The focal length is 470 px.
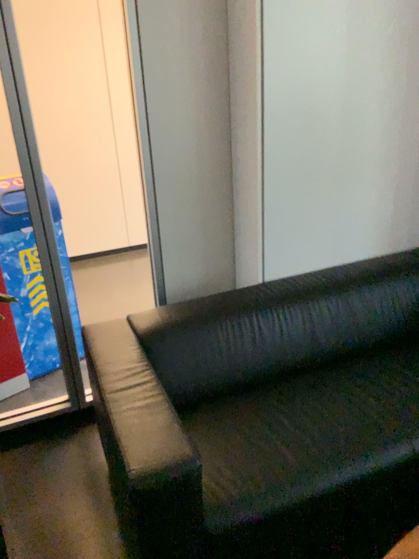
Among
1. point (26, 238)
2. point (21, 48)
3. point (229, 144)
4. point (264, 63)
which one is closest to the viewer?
point (264, 63)

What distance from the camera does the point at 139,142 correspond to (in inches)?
76.7

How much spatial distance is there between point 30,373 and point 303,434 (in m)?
1.64

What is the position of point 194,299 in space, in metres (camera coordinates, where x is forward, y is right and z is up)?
(2.22, -0.07, -0.12)

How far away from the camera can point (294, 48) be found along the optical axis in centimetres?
177

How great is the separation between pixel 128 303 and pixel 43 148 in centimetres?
150

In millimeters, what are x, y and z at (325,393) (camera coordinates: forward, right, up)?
(1753, 437, -448)

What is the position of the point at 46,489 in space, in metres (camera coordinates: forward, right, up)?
(1.90, -0.66, -0.88)

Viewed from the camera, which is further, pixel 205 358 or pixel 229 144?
pixel 229 144

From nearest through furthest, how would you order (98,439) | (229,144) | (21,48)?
(98,439)
(229,144)
(21,48)

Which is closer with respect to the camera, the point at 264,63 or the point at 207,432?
the point at 207,432

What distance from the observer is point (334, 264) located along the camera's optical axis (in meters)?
2.22

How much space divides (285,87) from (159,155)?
22.7 inches

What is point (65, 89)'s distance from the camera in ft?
12.3

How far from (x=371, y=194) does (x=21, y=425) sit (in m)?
1.94

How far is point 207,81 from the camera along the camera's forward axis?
195 centimetres

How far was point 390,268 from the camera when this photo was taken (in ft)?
7.32

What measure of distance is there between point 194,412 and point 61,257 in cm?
87

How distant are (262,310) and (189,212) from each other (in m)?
0.58

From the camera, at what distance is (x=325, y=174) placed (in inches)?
79.8

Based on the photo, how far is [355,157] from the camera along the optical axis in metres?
2.06

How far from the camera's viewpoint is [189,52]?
74.0 inches

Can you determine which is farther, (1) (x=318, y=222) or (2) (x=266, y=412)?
(1) (x=318, y=222)
